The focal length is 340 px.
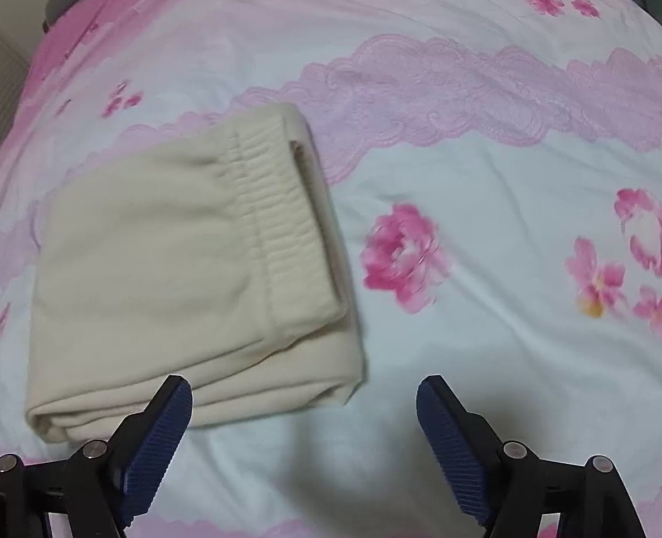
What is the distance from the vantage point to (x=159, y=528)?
18.7 cm

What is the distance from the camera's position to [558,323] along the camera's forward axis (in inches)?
6.73

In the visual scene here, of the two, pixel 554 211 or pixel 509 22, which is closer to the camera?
pixel 554 211

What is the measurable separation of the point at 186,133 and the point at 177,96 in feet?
0.221

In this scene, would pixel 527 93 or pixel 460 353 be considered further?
pixel 527 93

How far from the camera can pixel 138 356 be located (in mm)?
199

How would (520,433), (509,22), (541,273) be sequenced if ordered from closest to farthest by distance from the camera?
(520,433) < (541,273) < (509,22)

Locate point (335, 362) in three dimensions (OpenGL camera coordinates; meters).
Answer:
(0.003, -0.052, -0.190)

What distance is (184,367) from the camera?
189 mm

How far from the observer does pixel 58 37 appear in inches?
30.29

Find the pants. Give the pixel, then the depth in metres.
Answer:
[165, 285], 0.215 metres

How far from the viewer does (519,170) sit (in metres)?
0.207

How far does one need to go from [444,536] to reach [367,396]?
0.325 ft

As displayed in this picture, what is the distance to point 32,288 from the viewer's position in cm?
31.7

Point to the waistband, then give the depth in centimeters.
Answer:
[282, 224], 20.0 centimeters

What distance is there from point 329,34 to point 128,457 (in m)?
0.366

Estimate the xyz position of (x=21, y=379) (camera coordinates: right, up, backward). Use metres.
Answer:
(-0.370, -0.131, -0.272)

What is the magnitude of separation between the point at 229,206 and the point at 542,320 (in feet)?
0.687

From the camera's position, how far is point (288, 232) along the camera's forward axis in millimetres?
197
